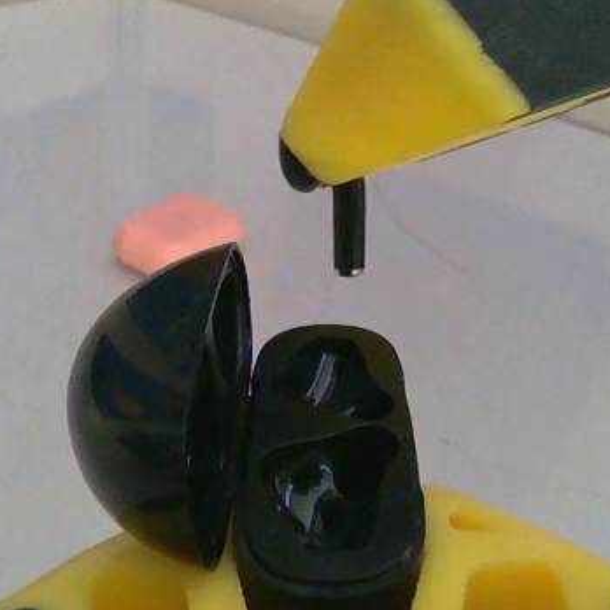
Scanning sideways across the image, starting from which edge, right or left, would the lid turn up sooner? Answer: Left
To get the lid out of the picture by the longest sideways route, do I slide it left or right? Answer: Right
